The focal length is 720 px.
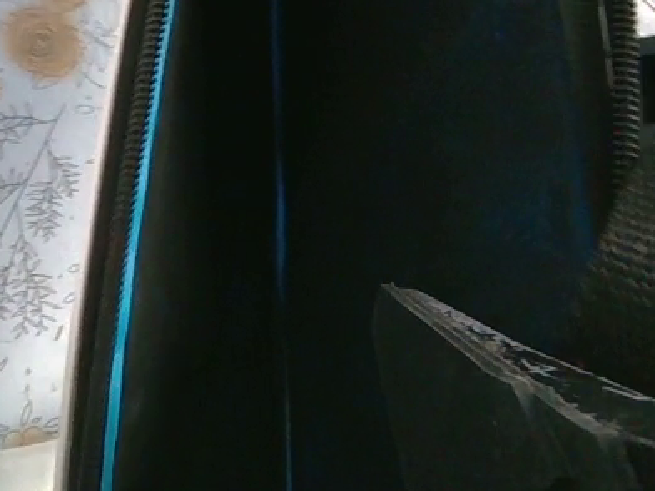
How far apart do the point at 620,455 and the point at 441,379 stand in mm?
44

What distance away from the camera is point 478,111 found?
0.166 m

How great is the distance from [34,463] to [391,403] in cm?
24.4

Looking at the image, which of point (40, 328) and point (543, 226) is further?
point (40, 328)

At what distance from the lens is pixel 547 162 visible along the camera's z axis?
0.152 m

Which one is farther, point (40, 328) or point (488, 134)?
point (40, 328)

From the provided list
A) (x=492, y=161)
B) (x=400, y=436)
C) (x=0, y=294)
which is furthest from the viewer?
(x=0, y=294)

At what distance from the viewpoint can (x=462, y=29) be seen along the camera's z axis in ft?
0.550

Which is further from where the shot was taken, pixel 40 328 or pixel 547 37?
pixel 40 328

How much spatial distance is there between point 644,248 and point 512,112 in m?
0.044

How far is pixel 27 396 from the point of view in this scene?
0.328 m

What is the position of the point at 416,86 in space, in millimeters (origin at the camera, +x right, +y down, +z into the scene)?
(21, -39, 180)

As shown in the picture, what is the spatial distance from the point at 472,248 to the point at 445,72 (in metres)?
0.041

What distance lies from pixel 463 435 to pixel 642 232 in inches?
1.82

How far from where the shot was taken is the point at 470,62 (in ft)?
0.547

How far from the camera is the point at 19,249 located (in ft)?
1.114

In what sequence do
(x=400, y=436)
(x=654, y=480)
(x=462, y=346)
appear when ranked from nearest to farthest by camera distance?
(x=654, y=480)
(x=462, y=346)
(x=400, y=436)

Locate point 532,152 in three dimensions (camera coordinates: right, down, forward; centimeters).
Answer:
(4.0, -1.9, 15.4)

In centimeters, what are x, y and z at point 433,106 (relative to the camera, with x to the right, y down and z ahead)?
(2.4, -3.3, 17.6)

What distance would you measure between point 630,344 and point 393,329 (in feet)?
0.129

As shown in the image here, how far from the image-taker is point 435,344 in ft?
0.400

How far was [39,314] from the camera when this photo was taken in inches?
13.35

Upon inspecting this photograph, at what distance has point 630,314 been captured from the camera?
12.5cm
